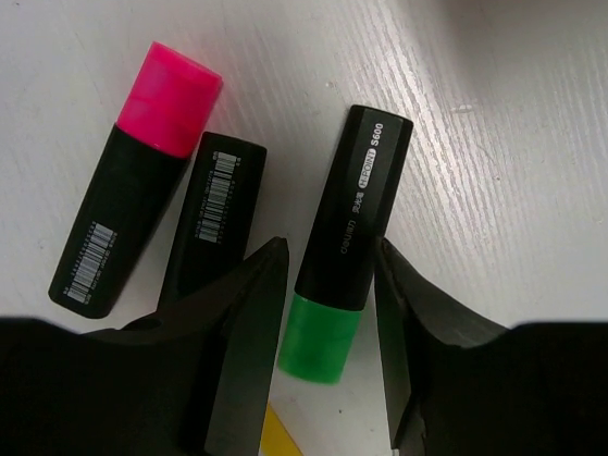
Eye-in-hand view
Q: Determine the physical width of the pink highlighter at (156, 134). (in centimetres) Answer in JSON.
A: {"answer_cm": 2.7}
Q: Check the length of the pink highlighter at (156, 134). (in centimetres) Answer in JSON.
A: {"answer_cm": 10.3}
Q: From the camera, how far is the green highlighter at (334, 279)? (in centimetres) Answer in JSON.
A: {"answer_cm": 15.5}
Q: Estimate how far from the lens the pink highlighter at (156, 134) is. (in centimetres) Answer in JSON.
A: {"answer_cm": 14.5}
